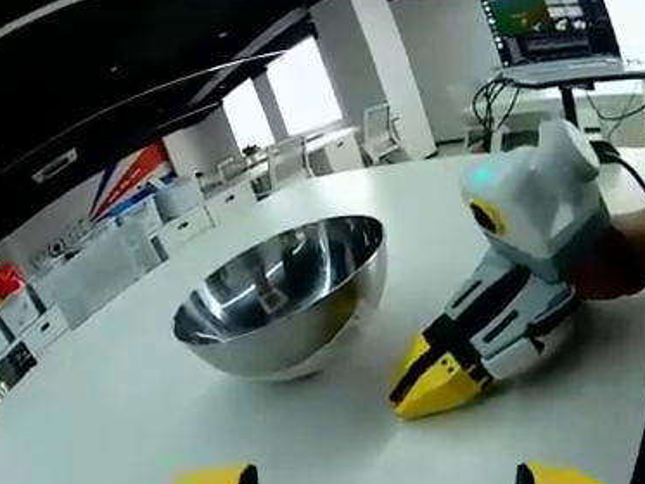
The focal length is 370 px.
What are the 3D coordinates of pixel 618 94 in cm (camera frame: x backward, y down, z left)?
(-148.9, -96.3, -164.1)

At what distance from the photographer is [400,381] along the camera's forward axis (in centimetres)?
23.3

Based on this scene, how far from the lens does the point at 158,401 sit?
364 mm

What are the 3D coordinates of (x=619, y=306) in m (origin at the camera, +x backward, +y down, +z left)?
(-0.215, 0.044, -0.233)

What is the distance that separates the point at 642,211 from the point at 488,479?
0.214m

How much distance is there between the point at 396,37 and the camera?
416.5cm

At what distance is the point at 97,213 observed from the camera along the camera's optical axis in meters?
6.685

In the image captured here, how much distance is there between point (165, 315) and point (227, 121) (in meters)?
6.942

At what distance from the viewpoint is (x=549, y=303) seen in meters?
0.173

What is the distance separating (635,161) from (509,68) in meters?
0.405

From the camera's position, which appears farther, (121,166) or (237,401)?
(121,166)

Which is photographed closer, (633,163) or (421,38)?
(633,163)

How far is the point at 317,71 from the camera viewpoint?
17.157 ft

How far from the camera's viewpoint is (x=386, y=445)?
0.205 m

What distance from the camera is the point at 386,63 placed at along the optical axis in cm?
408.7

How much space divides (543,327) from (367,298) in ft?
0.403

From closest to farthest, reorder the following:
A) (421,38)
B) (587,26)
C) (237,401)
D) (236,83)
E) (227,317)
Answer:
(237,401)
(227,317)
(587,26)
(421,38)
(236,83)

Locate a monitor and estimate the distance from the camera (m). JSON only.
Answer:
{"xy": [547, 23], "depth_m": 0.665}
